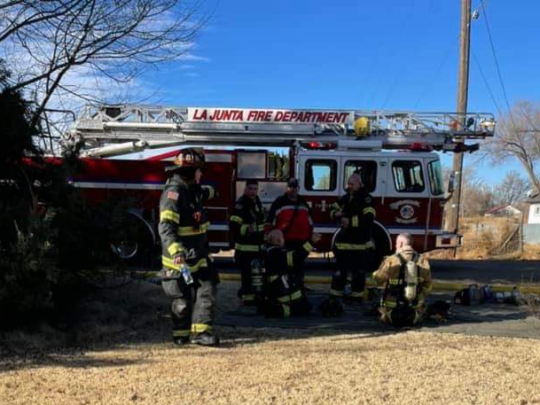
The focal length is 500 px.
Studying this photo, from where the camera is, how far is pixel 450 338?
16.3ft

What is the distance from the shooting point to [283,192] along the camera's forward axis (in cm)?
950

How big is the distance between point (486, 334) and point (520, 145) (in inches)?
1695

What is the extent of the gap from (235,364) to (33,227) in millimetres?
2051

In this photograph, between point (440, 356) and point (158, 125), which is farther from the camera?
point (158, 125)

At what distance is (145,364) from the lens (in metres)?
4.07

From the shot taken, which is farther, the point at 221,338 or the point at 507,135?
the point at 507,135

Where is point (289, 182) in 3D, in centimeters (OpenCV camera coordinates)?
(25, -26, 625)

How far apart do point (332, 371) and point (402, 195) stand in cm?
596

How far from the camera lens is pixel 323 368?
400cm

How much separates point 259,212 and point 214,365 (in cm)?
285

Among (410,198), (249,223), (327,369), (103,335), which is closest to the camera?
(327,369)

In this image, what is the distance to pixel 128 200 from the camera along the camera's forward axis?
5.43 m

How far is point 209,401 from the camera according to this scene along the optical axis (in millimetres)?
3359

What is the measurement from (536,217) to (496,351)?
51.7 meters

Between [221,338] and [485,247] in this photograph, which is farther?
[485,247]

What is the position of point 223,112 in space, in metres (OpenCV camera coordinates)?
(-0.90, -1.76, 9.70)

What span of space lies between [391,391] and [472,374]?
81 centimetres

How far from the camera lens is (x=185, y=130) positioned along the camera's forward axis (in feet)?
31.7

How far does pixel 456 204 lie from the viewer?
532 inches

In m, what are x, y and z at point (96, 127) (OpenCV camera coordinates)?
(-3.37, -1.46, 9.74)

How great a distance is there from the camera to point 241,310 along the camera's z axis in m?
6.18

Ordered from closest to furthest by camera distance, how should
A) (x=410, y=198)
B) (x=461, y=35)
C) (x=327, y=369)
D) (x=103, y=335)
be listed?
1. (x=327, y=369)
2. (x=103, y=335)
3. (x=410, y=198)
4. (x=461, y=35)
